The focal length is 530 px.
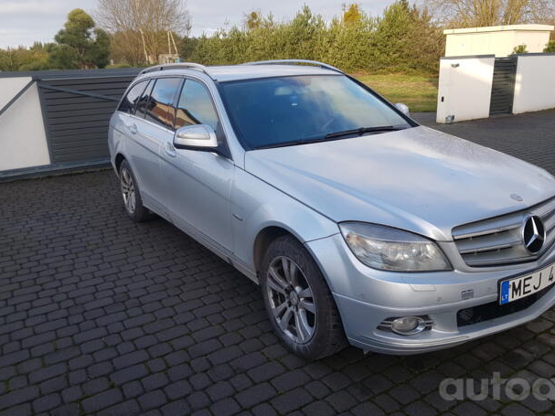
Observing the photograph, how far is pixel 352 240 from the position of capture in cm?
288

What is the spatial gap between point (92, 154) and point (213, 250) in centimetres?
619

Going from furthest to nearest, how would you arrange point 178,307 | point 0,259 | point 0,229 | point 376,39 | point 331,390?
1. point 376,39
2. point 0,229
3. point 0,259
4. point 178,307
5. point 331,390

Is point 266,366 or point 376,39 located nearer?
point 266,366

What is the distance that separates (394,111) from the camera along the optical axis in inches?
194

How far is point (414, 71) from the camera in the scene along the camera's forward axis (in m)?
32.1

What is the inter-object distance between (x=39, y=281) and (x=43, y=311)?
0.67 meters

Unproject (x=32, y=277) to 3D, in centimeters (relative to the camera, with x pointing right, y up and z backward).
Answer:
(-227, -64, -493)

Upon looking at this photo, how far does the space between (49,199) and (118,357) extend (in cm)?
489

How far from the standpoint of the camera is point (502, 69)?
15.4 meters

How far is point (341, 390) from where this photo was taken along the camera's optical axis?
309 centimetres

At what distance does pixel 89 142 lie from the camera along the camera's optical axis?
9616mm

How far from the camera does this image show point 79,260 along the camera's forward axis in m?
5.33

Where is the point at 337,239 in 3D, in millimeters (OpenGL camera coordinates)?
(331, -171, -2917)

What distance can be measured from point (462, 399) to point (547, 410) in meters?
0.43

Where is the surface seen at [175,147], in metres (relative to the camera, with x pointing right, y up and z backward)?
(-0.85, 0.50, -4.43)

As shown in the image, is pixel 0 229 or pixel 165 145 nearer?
pixel 165 145

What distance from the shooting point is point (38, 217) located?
6892 millimetres

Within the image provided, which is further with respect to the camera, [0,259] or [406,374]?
[0,259]

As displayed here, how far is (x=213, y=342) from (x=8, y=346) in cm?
145

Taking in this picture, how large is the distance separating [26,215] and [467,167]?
18.8ft

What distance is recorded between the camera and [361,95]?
490 cm

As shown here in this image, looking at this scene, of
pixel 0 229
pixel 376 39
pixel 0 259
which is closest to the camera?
pixel 0 259
